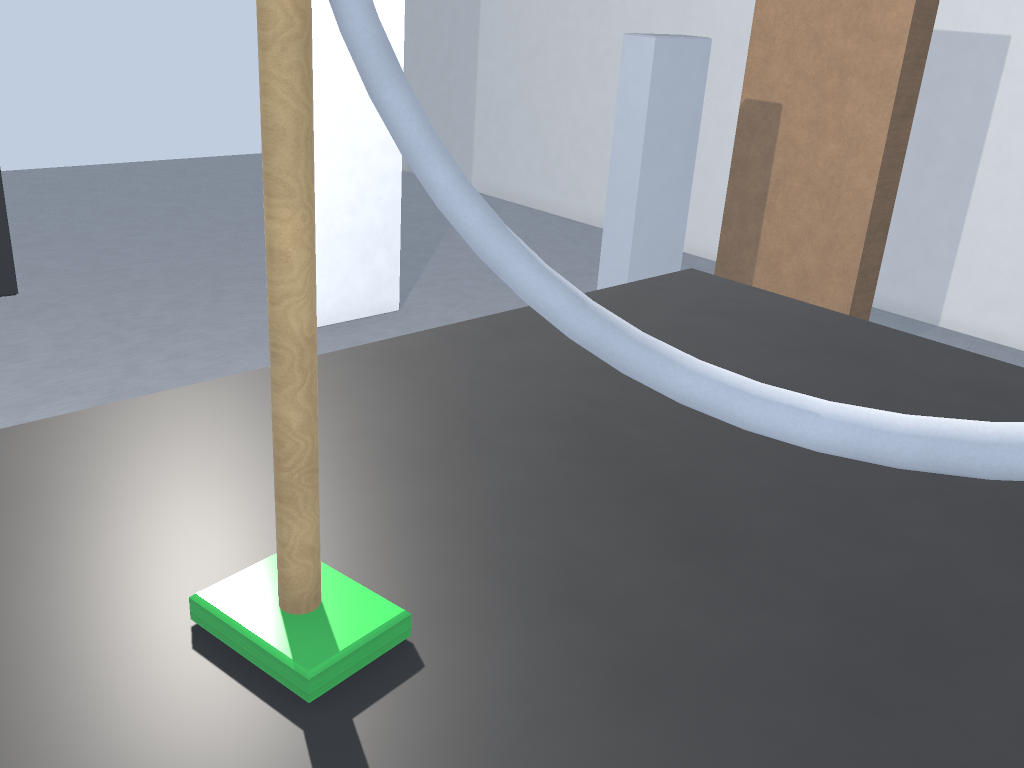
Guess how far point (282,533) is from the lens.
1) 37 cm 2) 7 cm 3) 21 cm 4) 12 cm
1) 37 cm
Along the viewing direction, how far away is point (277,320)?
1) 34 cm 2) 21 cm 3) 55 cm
1) 34 cm
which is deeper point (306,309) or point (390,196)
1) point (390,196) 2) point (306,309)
1) point (390,196)
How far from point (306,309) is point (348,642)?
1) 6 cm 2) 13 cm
2) 13 cm
